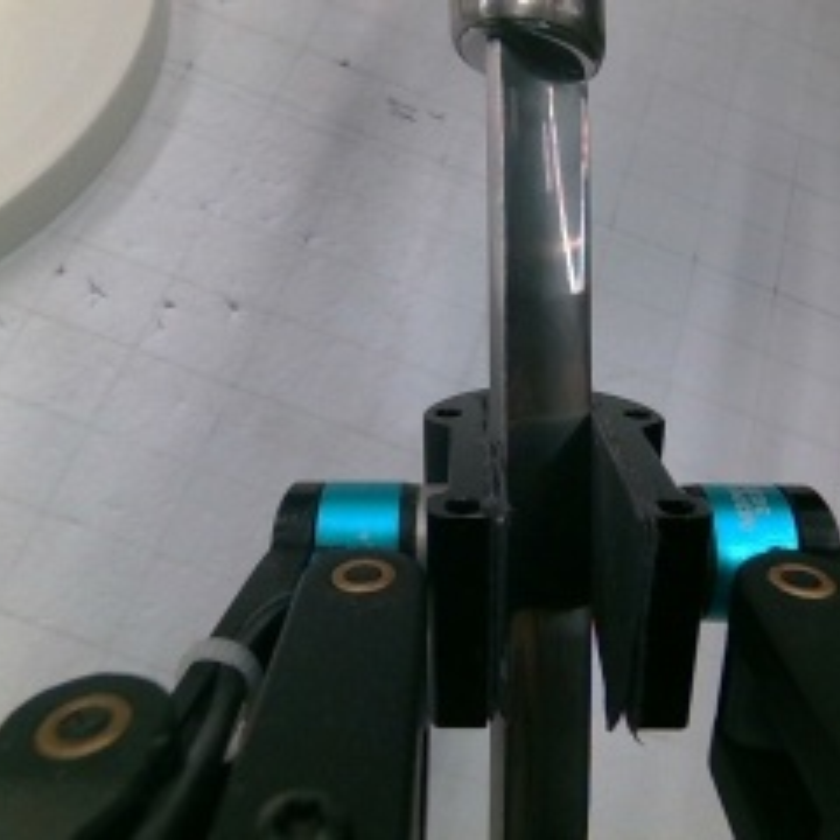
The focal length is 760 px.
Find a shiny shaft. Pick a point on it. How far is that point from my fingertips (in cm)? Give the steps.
Where the fingertips would meet: at (527, 469), depth ≈ 11.4 cm
Shiny shaft: at (537, 110), depth ≈ 9.7 cm
Forward = object depth - fingertip depth = 9.7 - 11.4 = -1.7 cm
Right of the fingertips ≈ 0.0 cm
Down from the fingertips ≈ -4.7 cm
Total distance = √(forward² + right² + down²) = √((-1.7)² + 0.0² + (-4.7)²) = 5.0 cm
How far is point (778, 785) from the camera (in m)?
0.067
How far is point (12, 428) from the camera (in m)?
0.156
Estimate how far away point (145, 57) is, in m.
0.188
